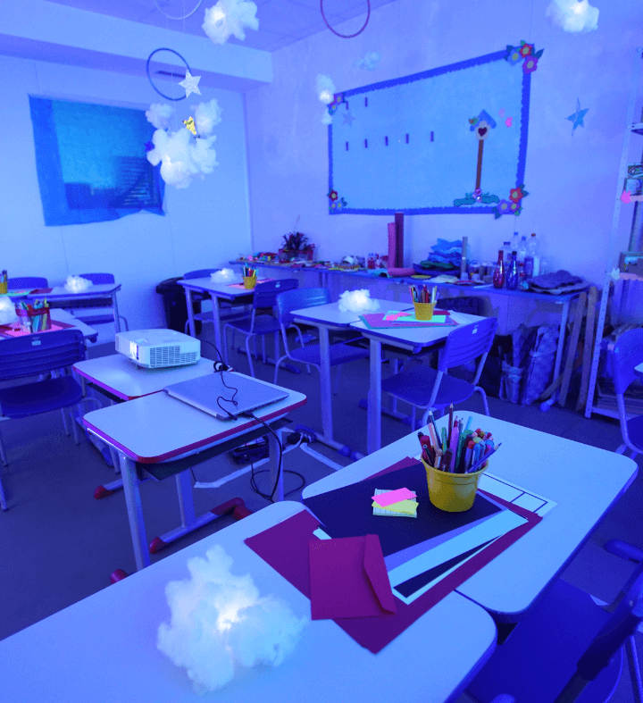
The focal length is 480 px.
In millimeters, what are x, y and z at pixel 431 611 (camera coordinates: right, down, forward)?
(167, 394, 729)

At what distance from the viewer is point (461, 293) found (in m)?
4.06

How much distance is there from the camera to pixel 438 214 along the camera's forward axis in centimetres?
415

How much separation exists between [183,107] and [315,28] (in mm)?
1699

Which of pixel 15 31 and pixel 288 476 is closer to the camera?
pixel 288 476

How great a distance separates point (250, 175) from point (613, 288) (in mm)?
4425

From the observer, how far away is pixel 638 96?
9.77 feet

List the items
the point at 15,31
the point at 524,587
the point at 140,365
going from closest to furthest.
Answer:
the point at 524,587 < the point at 140,365 < the point at 15,31

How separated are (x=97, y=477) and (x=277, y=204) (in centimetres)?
414

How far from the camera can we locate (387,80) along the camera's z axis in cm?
429

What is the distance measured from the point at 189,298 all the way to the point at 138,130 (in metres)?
2.27

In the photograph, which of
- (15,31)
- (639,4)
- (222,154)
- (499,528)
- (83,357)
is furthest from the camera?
(222,154)

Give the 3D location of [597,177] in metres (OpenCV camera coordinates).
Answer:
(1.85, -1.17, 3.21)

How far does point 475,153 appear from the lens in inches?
150

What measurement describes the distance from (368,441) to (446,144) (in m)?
2.72

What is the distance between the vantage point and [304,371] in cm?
406

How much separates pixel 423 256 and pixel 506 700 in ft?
12.9

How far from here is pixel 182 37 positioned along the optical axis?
4.75m

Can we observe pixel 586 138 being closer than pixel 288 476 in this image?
No

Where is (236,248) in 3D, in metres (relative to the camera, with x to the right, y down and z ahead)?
(-1.11, -1.33, 6.23)

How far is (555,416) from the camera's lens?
10.2 feet

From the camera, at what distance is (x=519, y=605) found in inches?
28.8

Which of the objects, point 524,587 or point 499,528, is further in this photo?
point 499,528
